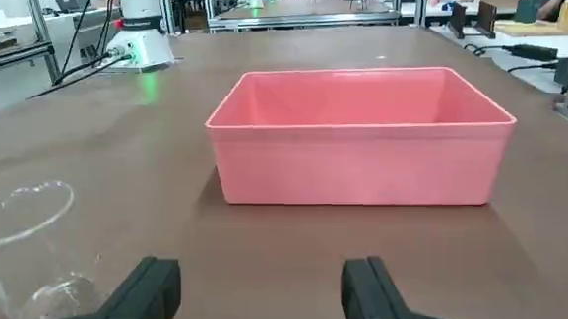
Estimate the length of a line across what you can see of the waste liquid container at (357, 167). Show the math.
Real span ≈ 30.3 cm
Edges: (210, 136), (509, 136)
Span in the image = 509 - 210 = 299 px
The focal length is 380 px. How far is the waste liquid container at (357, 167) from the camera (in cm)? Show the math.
Distance from the camera = focal length * real span / span in the image = 380 * 30.3 / 299 = 38.5 cm
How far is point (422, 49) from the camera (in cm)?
122.7
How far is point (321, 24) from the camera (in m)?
2.287
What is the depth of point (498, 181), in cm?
46.7
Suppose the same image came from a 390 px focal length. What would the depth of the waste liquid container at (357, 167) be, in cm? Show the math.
Distance from the camera = focal length * real span / span in the image = 390 * 30.3 / 299 = 39.5 cm
